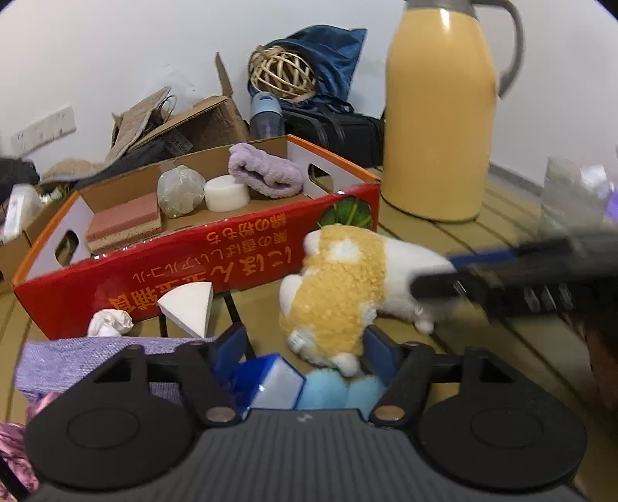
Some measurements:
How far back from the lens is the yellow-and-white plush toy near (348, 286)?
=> I'd say 162 millimetres.
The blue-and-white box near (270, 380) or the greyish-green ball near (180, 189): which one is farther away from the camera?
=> The greyish-green ball sits farther back.
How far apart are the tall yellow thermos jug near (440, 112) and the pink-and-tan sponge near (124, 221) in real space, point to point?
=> Approximately 372 millimetres.
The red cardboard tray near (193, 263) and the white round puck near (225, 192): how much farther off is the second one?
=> Roughly 144 millimetres farther from the camera.
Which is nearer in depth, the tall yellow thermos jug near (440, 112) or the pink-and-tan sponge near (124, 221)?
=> The tall yellow thermos jug, by the look of it.
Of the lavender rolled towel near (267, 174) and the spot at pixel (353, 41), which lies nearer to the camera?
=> The lavender rolled towel near (267, 174) is closest.
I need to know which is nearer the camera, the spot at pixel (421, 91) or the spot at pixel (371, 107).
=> Pretty sure it's the spot at pixel (421, 91).
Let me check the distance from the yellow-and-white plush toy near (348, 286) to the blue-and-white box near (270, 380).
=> approx 74 millimetres
